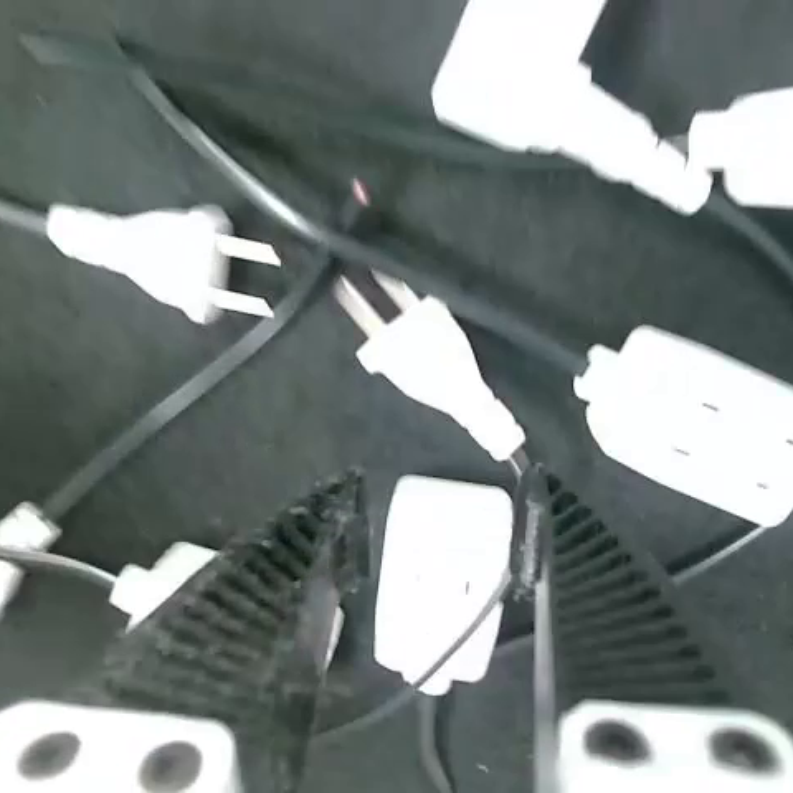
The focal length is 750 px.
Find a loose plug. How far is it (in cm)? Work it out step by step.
Position in the image: (430, 357)
Edge pixels: (407, 396), (456, 324)
Size in pixels = sqrt((456 - 407)^2 + (396 - 324)^2) = 87 px
Physical size: about 1.9 cm
Distance from the camera = focal length * physical size / size in pixels = 750 * 1.9 / 87 = 16.4 cm
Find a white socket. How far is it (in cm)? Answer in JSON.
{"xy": [436, 579], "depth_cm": 18.3}
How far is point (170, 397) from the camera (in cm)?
18.9
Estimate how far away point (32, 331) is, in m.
0.185
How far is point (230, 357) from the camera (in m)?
0.184
